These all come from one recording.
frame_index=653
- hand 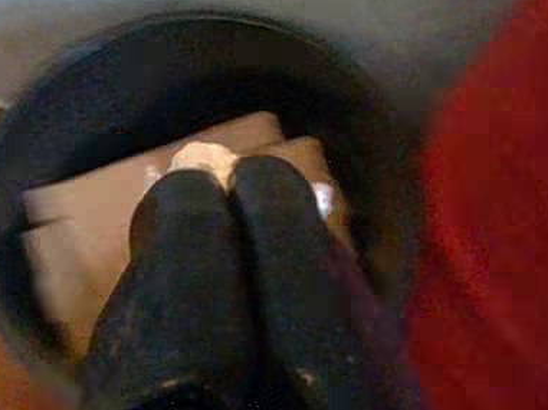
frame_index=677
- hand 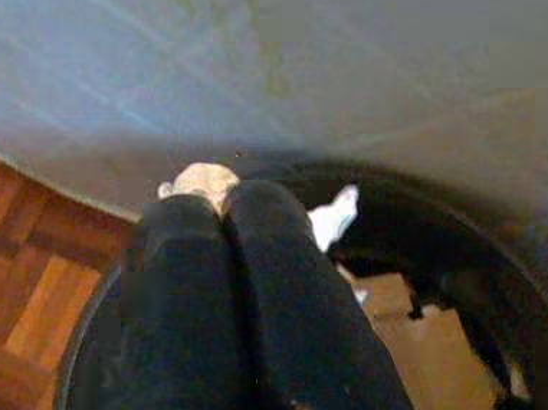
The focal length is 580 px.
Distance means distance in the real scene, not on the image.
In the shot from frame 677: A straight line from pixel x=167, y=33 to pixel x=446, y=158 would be 15.3 cm long.
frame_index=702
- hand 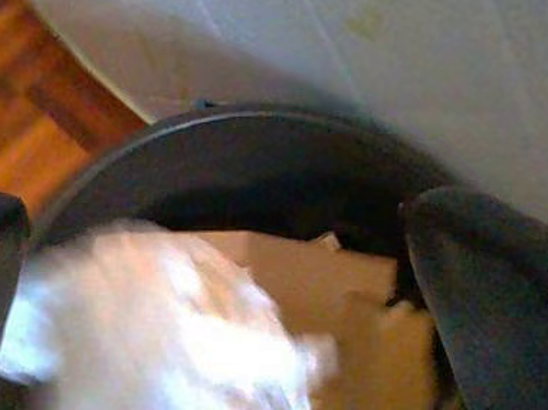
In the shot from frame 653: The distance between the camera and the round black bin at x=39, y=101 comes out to 36.9 cm.
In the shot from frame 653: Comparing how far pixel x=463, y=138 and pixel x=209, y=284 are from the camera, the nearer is pixel x=209, y=284.
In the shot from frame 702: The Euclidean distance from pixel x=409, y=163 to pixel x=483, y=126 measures 4.9 cm.
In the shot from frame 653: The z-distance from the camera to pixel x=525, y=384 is 32.6 cm.
